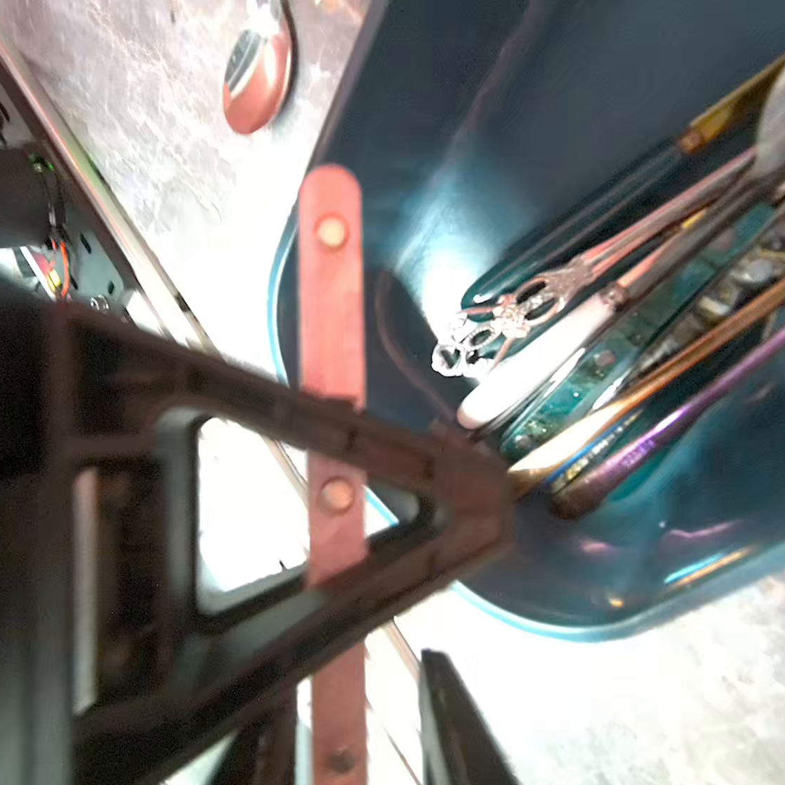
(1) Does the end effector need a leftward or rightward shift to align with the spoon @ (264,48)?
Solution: left
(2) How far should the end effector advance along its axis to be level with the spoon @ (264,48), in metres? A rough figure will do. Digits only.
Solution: 0.19
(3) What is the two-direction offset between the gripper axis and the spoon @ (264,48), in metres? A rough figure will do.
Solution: left: 0.04 and up: 0.13
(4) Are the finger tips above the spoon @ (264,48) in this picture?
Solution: no
